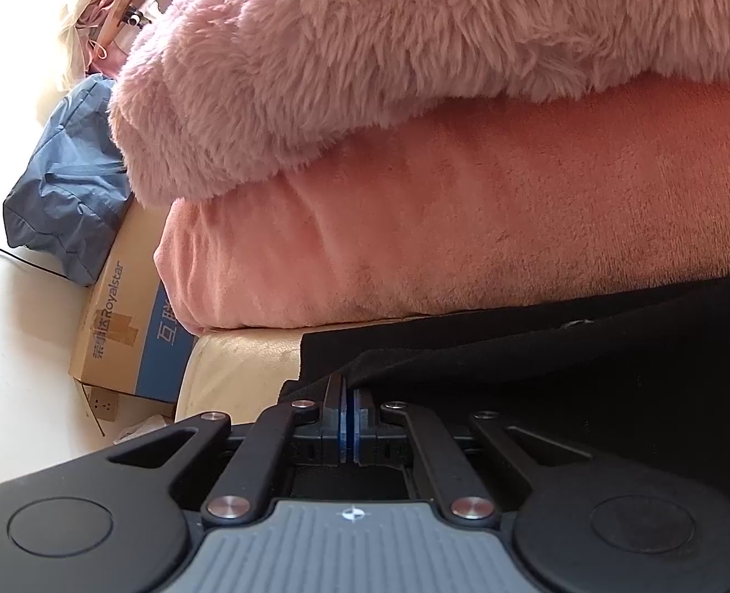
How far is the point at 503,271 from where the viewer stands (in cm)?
15.1

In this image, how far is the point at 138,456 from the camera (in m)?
0.074

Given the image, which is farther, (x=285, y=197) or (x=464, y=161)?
(x=285, y=197)

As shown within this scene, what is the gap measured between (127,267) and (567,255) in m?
1.006

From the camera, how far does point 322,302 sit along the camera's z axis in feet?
0.700

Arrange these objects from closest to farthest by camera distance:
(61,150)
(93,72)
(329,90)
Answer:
(329,90) → (61,150) → (93,72)

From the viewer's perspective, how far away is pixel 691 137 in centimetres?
9.7

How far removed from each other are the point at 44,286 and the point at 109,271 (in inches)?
10.28

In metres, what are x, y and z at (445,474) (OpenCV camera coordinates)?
(0.015, 0.033, 0.070)

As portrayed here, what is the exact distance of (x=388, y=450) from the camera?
0.328 feet

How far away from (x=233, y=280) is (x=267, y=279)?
0.126 feet

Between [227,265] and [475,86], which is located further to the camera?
[227,265]

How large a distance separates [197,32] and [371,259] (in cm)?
13.0

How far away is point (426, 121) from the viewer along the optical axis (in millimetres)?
165

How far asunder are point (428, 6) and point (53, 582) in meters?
0.162

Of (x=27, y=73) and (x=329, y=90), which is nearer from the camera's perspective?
(x=329, y=90)

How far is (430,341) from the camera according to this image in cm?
16.8

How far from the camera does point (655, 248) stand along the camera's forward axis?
0.374 ft

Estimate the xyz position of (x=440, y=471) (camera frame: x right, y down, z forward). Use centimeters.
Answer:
(1.4, 3.3, 7.1)

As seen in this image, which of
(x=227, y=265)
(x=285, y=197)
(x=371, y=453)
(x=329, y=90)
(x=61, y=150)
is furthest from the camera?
(x=61, y=150)

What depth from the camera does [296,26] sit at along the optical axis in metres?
0.122

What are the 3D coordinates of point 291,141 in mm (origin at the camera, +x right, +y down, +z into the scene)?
(-33, -69, 174)

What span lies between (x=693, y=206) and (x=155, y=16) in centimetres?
147.7
